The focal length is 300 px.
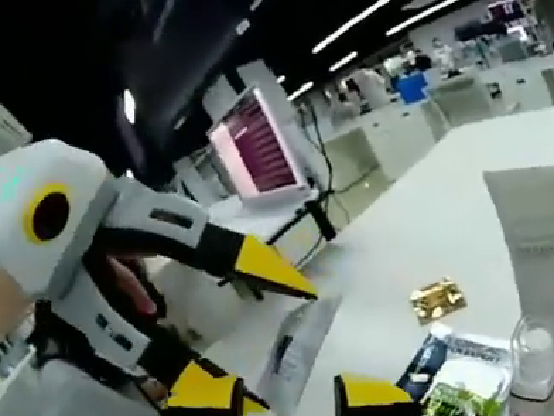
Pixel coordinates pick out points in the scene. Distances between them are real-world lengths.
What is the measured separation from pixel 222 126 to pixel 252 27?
36.2 cm

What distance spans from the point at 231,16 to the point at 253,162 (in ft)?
1.183

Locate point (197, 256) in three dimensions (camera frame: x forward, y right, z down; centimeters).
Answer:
(15.3, -4.2, 2.5)

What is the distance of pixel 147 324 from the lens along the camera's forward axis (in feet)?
0.455

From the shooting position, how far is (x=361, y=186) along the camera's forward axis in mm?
3602

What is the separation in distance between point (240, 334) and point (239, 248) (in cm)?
42.6

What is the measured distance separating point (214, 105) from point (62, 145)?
5072 millimetres

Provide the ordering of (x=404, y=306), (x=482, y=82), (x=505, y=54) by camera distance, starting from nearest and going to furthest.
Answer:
(x=404, y=306)
(x=482, y=82)
(x=505, y=54)

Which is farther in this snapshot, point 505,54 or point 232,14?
point 505,54

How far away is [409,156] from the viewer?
2600mm

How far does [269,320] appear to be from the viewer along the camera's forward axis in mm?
512

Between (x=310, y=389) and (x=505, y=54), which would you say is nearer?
(x=310, y=389)

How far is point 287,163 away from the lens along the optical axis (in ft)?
1.923

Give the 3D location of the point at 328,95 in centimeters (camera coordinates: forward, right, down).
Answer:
(512.8, 90.9, -206.1)

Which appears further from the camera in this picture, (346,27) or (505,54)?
(346,27)

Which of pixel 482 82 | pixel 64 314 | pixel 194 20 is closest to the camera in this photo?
pixel 64 314

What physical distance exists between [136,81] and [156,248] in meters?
0.854

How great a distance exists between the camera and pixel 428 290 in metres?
0.344

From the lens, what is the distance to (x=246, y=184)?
0.789 m

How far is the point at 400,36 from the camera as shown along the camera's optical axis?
4.594 m

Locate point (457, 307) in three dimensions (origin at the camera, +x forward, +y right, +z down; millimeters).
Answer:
(288, 210, 110)

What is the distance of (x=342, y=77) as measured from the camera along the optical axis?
5069mm

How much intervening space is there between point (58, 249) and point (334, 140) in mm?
3706
